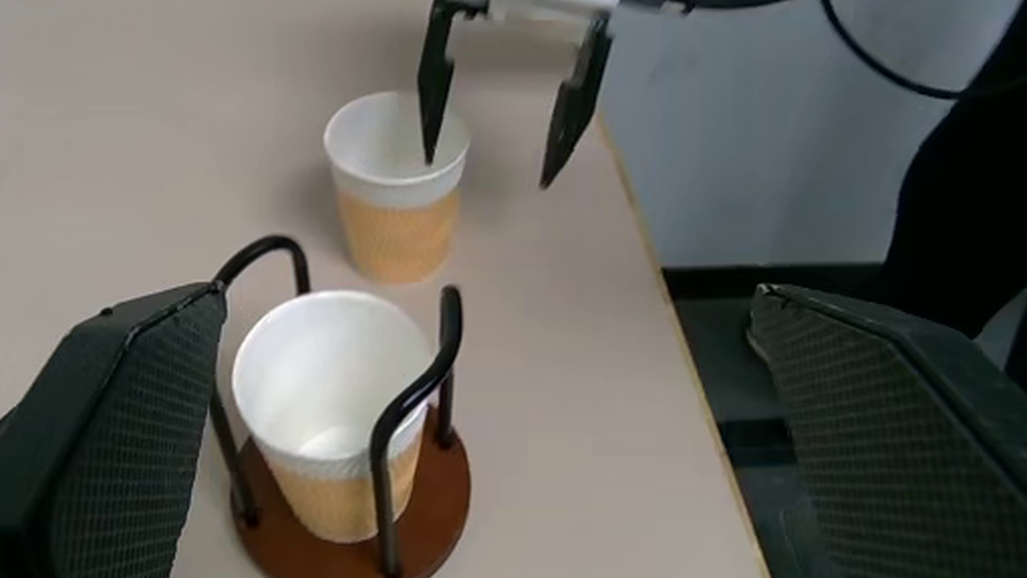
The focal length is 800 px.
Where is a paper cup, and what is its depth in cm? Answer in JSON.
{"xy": [399, 200], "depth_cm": 37.8}
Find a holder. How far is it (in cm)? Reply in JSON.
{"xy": [369, 572], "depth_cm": 32.6}
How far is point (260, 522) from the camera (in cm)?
33.8
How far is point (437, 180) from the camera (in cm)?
37.8
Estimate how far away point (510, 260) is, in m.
0.446
